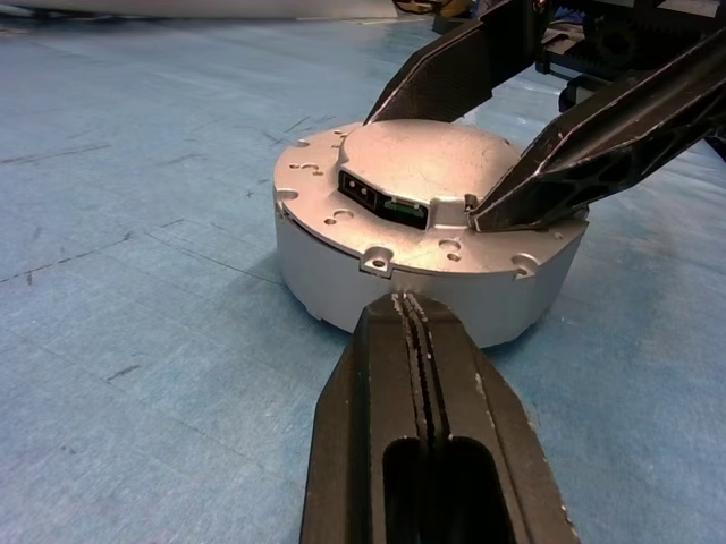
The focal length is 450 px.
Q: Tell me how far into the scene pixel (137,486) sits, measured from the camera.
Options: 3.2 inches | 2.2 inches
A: 3.2 inches
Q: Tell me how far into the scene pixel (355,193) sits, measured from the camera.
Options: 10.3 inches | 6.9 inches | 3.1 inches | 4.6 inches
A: 4.6 inches
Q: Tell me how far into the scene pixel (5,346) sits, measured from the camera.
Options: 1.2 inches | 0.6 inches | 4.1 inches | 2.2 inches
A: 4.1 inches
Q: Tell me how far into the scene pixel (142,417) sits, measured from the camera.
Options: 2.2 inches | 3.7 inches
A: 3.7 inches
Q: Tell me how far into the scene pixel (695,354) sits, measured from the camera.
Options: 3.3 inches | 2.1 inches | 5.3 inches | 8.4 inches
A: 5.3 inches
